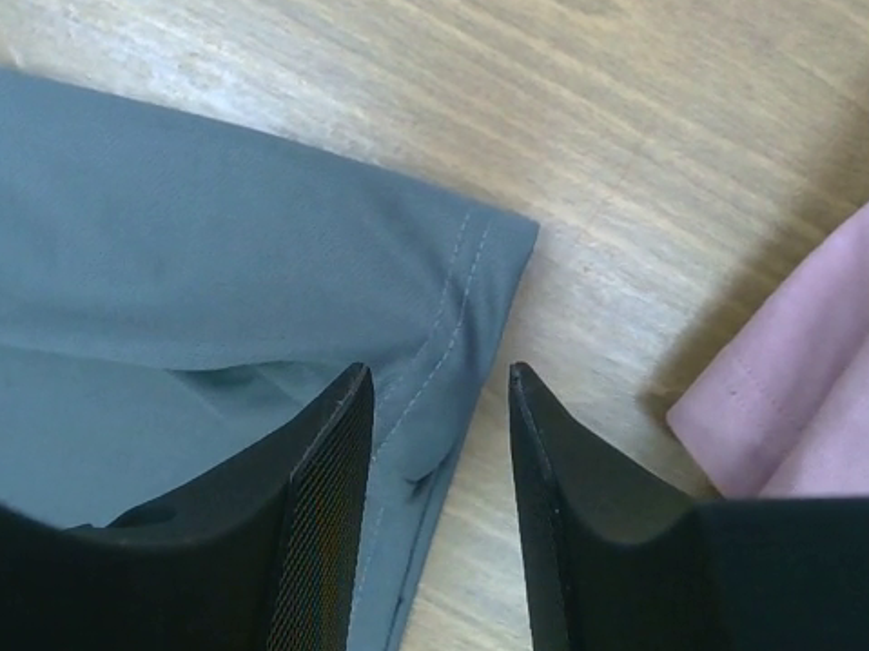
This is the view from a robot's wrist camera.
The separation between the fingertips and the grey cloth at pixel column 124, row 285 measures 10.9 centimetres.
